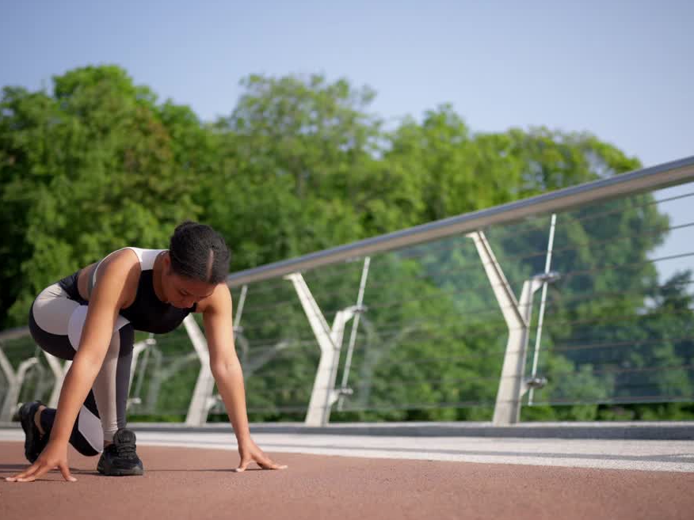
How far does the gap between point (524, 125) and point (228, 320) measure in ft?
144

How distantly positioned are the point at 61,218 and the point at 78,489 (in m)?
26.2

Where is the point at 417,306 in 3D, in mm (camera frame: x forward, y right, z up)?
(26489, 1925, -1282)

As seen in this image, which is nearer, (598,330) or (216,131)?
(598,330)

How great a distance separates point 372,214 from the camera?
3436 centimetres

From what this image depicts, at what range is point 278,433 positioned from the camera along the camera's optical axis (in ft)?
21.9

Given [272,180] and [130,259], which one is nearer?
[130,259]

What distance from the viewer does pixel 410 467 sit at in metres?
3.43

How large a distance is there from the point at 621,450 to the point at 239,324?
4.82m

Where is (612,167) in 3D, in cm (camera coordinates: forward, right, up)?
(4512, 1250, 436)

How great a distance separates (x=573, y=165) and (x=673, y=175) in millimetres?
41130

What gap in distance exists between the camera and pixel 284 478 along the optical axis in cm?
316

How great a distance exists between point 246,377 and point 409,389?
10254 mm

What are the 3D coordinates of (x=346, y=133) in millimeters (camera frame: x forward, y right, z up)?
(35344, -12, 4633)

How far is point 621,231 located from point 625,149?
56.4 feet

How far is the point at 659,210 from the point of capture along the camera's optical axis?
1113 inches

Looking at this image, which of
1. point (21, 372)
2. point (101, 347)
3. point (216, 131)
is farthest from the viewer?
point (216, 131)

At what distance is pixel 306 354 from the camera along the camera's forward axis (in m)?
8.64

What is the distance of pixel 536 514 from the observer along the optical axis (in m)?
2.15

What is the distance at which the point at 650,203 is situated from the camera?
181 inches

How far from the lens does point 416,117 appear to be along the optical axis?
39.6 meters

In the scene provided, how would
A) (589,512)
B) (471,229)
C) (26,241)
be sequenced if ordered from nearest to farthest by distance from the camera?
(589,512)
(471,229)
(26,241)

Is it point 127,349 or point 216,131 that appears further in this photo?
point 216,131
